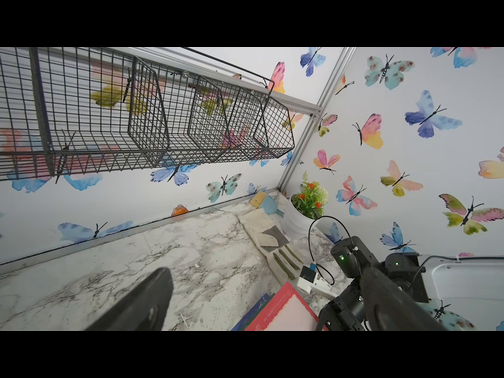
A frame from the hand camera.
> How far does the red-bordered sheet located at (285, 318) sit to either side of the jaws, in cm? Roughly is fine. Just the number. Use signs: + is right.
4
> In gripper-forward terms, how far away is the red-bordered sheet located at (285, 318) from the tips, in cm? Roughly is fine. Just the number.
16
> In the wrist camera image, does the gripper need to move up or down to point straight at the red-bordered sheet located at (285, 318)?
down
